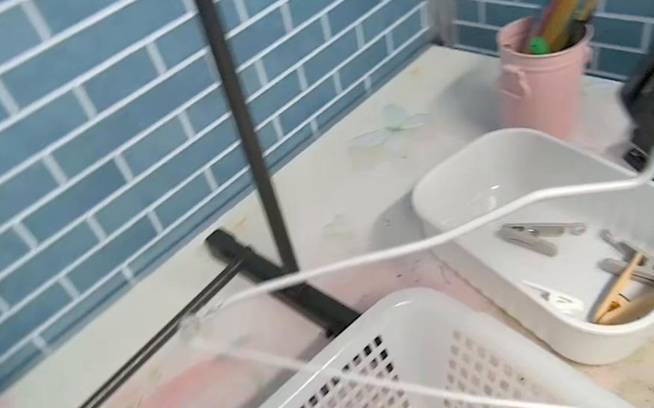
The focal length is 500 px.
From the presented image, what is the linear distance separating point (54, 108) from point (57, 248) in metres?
0.142

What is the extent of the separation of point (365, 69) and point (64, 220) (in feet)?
1.563

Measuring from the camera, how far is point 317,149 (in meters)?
0.708

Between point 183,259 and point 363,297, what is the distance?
0.765 feet

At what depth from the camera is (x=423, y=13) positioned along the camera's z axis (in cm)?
85.6

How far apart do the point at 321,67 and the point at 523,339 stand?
0.522 metres

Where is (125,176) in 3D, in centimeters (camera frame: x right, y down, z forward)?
(-23.4, -2.7, 58.8)

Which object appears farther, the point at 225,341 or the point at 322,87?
the point at 322,87

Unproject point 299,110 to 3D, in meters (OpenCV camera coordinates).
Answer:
(-0.040, -0.123, 0.736)

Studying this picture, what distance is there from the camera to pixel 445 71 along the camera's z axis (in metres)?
0.783

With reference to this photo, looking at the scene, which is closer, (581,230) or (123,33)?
(581,230)

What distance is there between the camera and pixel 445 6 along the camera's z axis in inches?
33.64

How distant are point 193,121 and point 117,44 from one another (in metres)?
0.121

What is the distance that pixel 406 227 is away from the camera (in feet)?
1.842

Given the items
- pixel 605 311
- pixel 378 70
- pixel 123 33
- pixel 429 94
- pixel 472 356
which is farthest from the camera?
pixel 378 70

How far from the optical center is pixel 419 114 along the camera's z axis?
0.716 m

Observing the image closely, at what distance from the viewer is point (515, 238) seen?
1.660ft

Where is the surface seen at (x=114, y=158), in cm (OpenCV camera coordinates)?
(-23.9, -4.6, 57.3)

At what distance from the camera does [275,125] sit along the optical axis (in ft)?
2.347

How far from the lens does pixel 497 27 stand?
2.688 feet

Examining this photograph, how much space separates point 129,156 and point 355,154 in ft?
0.926

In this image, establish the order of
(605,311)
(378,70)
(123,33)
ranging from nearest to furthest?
(605,311) → (123,33) → (378,70)

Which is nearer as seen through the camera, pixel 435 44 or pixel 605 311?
pixel 605 311
